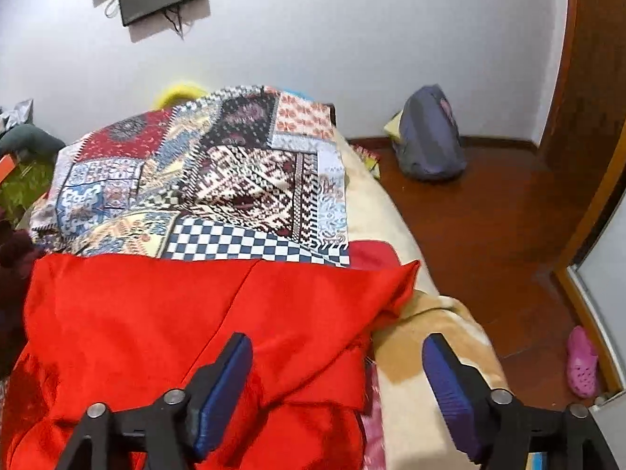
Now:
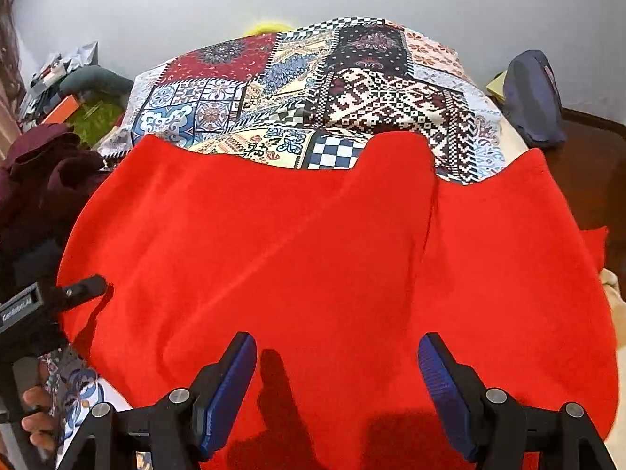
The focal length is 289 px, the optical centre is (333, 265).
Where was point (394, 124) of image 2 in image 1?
[247, 195]
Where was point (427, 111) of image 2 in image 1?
[275, 179]
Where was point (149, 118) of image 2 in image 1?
[68, 195]
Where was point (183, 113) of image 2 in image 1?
[94, 191]
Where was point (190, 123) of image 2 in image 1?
[100, 201]
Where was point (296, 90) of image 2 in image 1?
[175, 171]
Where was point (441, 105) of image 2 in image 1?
[290, 170]
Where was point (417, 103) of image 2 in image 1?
[267, 173]
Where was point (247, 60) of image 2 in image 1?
[147, 137]
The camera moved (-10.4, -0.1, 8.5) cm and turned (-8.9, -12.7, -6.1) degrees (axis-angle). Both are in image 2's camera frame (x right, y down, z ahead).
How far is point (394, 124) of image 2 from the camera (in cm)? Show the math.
Match in image 1: (247, 195)
Lens distortion: too large to triangulate
Depth by eye: about 34.2 cm
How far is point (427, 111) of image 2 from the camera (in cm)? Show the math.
Match in image 1: (275, 179)
Lens distortion: too large to triangulate
Depth by eye: about 33.2 cm
